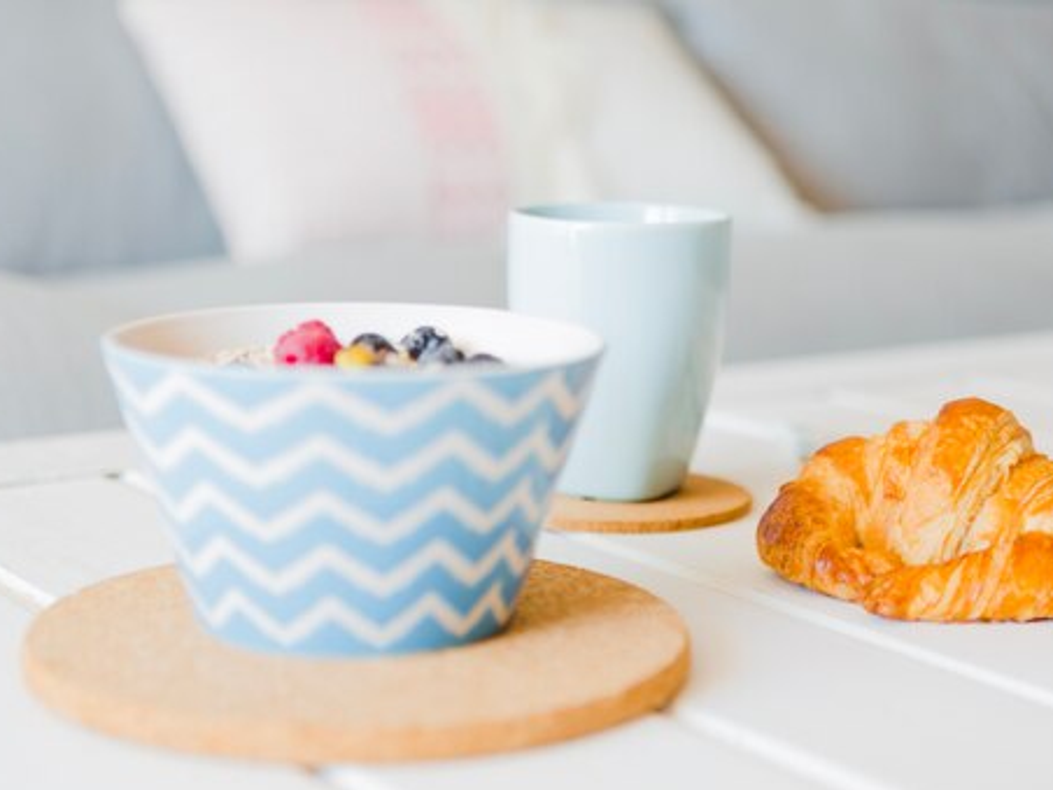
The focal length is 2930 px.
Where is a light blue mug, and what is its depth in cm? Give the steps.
Pixel: (637, 325)
Opposite edges: (613, 203), (653, 497)
Size in the image = √((653 − 613)² + (497 − 203)²) = 297 px
True size ≈ 10.8 cm
Depth = focal length × true size / size in the image = 2930 × 10.8 / 297 = 106.5 cm
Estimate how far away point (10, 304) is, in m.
1.57
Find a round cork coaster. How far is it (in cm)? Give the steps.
Pixel: (359, 702)
Opposite edges: (29, 679), (686, 669)
Size in the image = √((686 − 29)² + (679 − 669)²) = 657 px
True size ≈ 18.7 cm
Depth = focal length × true size / size in the image = 2930 × 18.7 / 657 = 83.4 cm
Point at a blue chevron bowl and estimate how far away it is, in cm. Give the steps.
Pixel: (350, 471)
Opposite edges: (145, 462), (555, 476)
Size in the image = √((555 − 145)² + (476 − 462)²) = 410 px
True size ≈ 11.7 cm
Depth = focal length × true size / size in the image = 2930 × 11.7 / 410 = 83.6 cm
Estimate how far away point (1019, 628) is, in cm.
93.4
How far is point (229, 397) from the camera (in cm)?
81.8
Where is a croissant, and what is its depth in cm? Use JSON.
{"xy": [947, 525], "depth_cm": 98.1}
